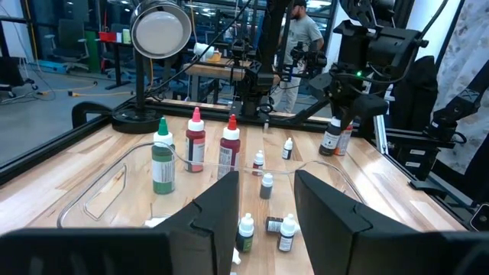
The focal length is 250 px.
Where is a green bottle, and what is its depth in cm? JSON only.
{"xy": [163, 157], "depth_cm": 37.0}
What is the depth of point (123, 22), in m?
4.00
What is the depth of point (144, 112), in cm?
67.2
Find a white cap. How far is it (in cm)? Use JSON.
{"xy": [247, 228], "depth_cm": 29.6}
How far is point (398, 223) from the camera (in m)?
0.06
